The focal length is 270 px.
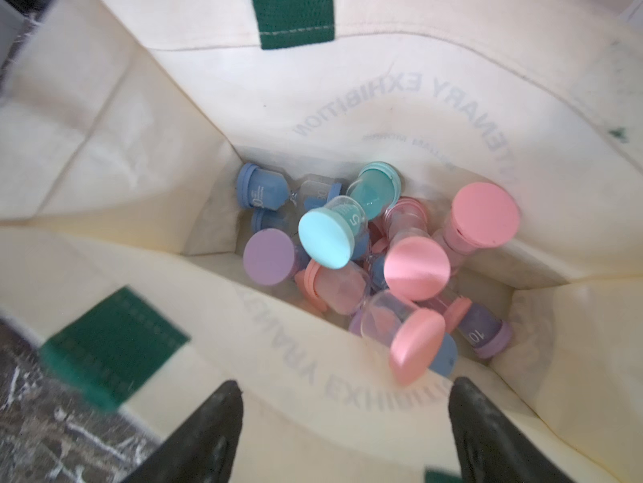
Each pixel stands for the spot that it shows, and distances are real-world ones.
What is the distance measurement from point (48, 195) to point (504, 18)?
0.717 feet

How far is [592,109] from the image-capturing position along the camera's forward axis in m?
0.106

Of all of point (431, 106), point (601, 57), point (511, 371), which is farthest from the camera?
point (511, 371)

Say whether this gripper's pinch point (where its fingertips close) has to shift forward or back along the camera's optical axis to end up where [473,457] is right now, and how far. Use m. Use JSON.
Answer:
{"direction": "back", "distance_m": 0.018}

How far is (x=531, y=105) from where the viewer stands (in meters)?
0.123

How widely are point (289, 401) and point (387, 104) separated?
16.4 cm

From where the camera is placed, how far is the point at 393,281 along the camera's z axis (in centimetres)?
17.7

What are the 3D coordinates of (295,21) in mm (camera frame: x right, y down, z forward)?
(-12, -97, 130)

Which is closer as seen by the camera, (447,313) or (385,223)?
(447,313)

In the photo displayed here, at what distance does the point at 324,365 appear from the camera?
0.148 meters

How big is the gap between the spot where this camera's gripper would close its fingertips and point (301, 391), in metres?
0.047

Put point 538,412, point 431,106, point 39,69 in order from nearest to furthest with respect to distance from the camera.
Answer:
1. point 39,69
2. point 431,106
3. point 538,412

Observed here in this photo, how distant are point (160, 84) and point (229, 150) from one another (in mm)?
86

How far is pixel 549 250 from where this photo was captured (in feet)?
0.590

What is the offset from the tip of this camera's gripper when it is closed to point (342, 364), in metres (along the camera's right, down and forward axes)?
(0.003, 0.014, 0.057)

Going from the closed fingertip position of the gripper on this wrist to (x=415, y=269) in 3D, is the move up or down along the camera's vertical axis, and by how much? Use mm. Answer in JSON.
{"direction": "up", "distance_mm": 33}

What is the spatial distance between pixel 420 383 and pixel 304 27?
18.4cm

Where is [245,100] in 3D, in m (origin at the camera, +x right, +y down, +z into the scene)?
(-0.048, -0.084, 0.178)

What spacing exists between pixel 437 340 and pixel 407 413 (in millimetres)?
42

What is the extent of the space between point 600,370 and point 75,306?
0.275 m

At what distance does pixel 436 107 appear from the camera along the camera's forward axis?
156 millimetres

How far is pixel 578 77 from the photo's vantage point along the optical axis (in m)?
0.104

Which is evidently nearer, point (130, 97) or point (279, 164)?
point (130, 97)

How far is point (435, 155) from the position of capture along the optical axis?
0.189 metres

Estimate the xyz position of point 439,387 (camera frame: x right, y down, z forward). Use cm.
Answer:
(6.7, 7.7, 14.7)

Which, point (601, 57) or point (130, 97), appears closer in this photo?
point (601, 57)

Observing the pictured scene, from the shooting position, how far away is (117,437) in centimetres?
32.8
